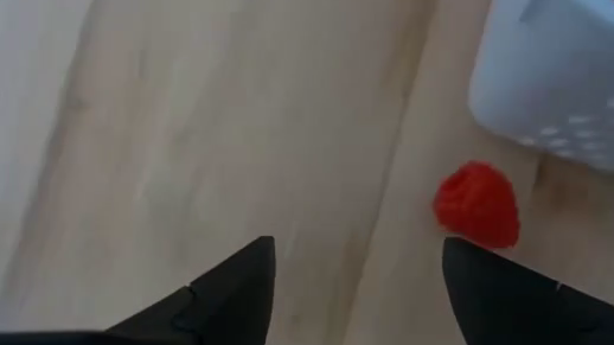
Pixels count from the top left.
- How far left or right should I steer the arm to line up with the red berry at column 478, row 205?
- Right 3.6cm
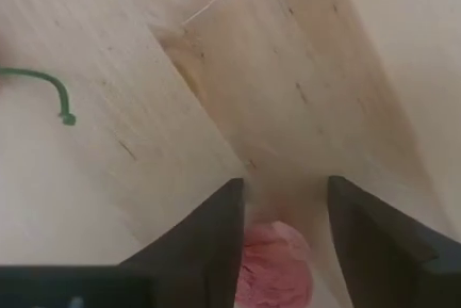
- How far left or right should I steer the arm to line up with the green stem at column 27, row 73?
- Left 7.9cm
